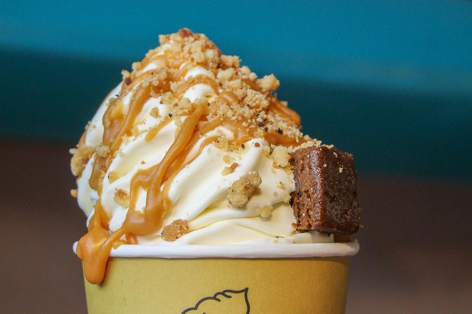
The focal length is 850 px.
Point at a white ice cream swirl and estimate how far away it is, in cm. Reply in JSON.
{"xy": [193, 175], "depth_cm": 27.3}
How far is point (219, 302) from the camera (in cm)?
27.2
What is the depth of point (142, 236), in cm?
27.4
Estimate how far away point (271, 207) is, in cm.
27.4
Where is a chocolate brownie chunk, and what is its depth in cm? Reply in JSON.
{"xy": [325, 191], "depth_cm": 27.4}
